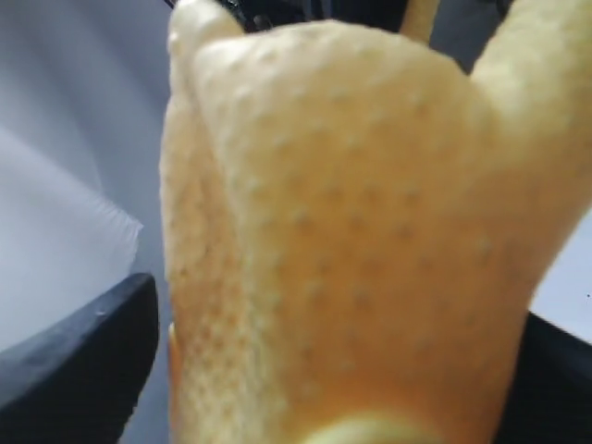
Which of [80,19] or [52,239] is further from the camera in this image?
[80,19]

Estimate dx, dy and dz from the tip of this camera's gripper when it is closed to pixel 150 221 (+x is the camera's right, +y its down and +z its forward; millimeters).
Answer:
(-253, 4, 679)

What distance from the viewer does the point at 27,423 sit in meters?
0.064

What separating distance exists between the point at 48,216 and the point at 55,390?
0.697 m

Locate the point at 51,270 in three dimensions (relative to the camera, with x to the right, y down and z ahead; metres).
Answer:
(-0.356, 0.102, 0.675)

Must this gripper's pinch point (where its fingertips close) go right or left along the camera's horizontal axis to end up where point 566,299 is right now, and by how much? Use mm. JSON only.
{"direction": "right", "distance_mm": 232}

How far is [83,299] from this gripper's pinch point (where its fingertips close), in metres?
0.671

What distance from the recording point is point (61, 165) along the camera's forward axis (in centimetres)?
71.9

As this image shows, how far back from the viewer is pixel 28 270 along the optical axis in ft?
2.148

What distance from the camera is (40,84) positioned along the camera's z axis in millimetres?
727

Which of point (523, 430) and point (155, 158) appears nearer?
point (523, 430)

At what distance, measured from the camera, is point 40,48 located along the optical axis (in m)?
0.743

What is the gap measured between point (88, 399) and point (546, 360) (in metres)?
0.081

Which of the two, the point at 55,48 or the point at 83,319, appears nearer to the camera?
the point at 83,319

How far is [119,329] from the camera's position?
97mm

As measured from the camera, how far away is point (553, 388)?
7.3cm

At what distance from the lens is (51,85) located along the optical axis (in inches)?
29.13

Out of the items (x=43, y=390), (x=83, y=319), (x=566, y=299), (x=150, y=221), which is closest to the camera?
(x=43, y=390)

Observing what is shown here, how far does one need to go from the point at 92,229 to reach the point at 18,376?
2.333 ft

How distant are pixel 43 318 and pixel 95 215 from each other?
16.7 centimetres

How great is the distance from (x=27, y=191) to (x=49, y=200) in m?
0.031

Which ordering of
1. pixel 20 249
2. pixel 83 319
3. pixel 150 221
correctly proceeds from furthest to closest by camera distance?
pixel 150 221 > pixel 20 249 > pixel 83 319

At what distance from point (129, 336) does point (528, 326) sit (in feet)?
0.272

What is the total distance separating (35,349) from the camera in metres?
0.078

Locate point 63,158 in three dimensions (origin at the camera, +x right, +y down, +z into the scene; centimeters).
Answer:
(-36.3, -6.7, 72.3)

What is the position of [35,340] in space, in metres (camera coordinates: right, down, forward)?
(-0.046, 0.025, 0.082)

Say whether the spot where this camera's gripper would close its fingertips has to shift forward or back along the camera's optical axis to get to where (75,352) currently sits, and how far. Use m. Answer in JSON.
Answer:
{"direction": "back", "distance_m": 0.041}
